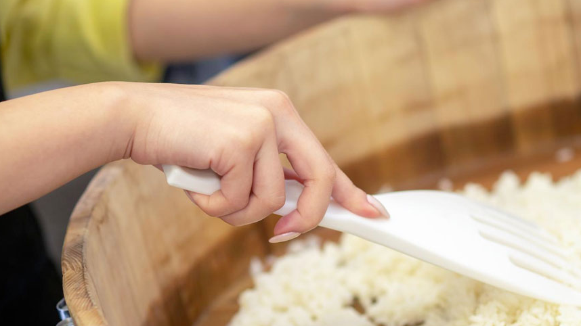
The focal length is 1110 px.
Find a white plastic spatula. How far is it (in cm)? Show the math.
Pixel: (443, 237)
Edge pixels: (167, 166), (573, 269)
Span in the image = √((573 - 167)² + (269 - 166)²) = 419 px
True span ≈ 27.0 cm
Distance = focal length × true span / span in the image = 1110 × 27.0 / 419 = 71.5 cm
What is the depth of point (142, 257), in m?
0.766
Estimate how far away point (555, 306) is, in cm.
71.1
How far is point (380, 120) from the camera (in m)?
0.972
